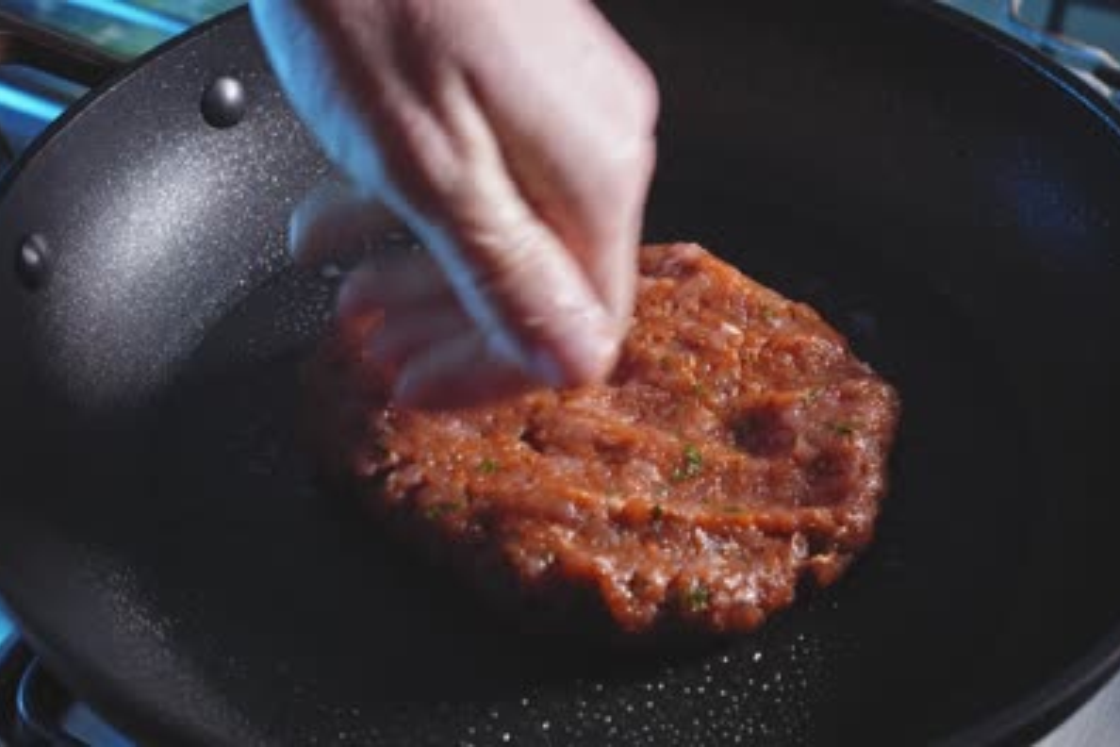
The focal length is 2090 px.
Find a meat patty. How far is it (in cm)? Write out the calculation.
Pixel: (637, 459)
Endpoints: (332, 476), (892, 437)
Apparent span = sqrt((892 - 332)**2 + (476 - 437)**2) = 561 px
Real span ~ 12.5 cm
Depth = focal length * real span / apparent span = 2090 * 12.5 / 561 = 46.6 cm
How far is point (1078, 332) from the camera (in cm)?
50.2
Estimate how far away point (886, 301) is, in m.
0.523
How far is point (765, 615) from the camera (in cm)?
44.5
